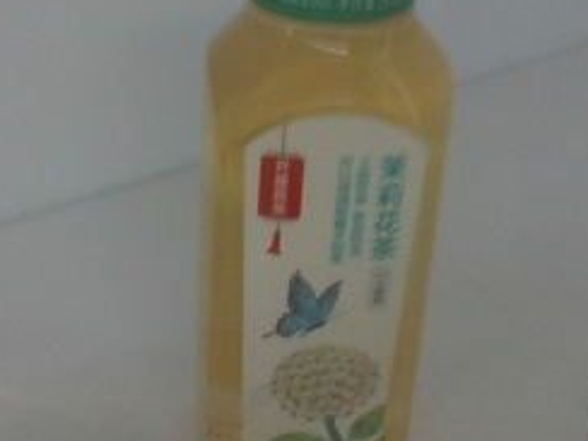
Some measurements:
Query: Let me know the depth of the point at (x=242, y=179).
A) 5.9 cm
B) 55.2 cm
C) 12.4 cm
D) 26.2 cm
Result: D
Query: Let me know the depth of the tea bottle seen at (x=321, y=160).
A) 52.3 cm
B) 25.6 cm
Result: B
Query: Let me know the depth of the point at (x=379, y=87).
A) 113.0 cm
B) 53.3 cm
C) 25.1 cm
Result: C
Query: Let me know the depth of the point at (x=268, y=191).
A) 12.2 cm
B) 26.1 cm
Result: B
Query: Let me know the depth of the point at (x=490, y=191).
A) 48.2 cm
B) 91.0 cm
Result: A
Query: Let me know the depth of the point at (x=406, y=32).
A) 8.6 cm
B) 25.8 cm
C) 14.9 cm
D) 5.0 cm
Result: B
